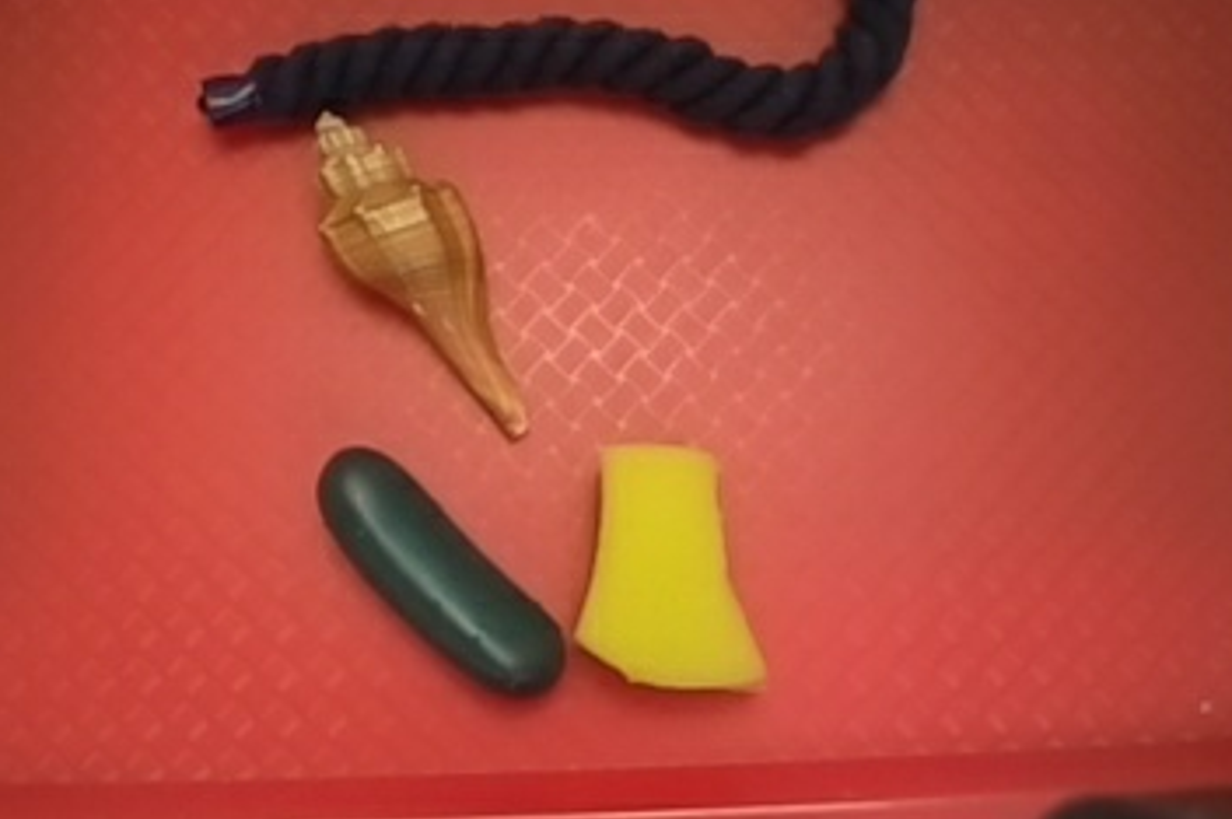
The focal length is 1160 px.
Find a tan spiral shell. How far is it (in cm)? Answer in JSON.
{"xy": [411, 267], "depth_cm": 27.3}
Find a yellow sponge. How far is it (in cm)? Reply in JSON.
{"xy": [670, 568], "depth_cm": 27.3}
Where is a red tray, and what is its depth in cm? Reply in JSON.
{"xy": [1146, 516], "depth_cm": 28.8}
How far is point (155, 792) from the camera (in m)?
0.276
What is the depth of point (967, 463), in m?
0.287
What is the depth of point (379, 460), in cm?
27.3
